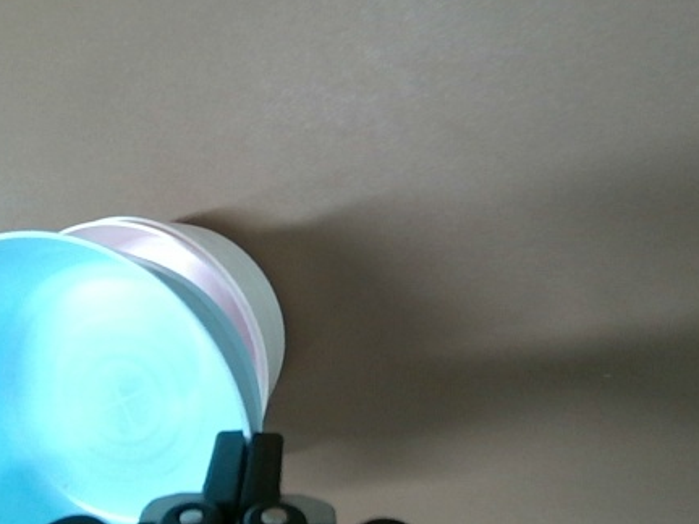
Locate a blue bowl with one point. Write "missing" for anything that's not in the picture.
<49, 395>
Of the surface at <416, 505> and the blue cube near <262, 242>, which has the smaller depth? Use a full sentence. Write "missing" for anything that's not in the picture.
missing
